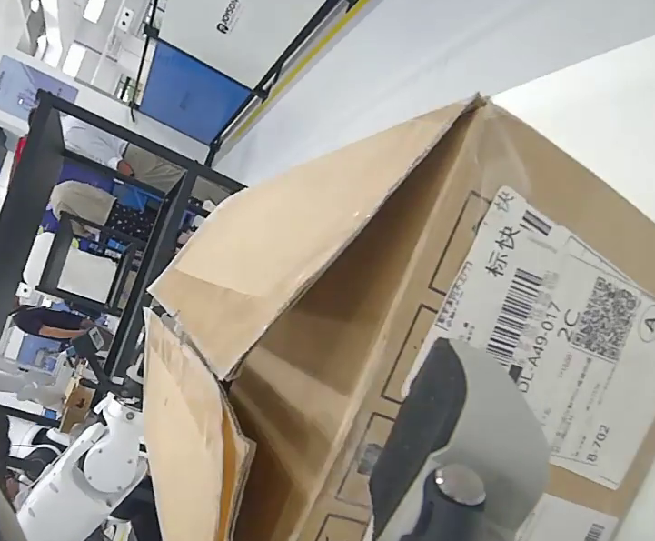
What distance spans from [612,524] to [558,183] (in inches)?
6.05

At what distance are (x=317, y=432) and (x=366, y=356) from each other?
1.26 inches

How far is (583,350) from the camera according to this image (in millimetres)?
180

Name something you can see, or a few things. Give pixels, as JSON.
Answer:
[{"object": "box", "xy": [341, 254]}]

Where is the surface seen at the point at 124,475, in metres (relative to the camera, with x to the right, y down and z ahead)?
(-0.270, 0.283, 0.528)

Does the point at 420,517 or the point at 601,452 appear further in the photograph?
the point at 601,452

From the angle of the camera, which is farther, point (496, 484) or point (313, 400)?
point (313, 400)

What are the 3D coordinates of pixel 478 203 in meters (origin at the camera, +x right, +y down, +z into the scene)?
(0.045, -0.019, 0.150)

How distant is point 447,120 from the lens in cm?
14.4

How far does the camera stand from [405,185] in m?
0.156

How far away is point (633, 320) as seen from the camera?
0.621 ft

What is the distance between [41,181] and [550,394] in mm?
1100

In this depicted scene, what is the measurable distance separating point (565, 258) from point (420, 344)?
0.202 ft

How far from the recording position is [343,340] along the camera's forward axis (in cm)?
15.7

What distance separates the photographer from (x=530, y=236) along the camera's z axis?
161 millimetres

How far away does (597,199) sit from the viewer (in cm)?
17.2

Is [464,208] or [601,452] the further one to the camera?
[601,452]

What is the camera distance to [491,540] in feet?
0.265
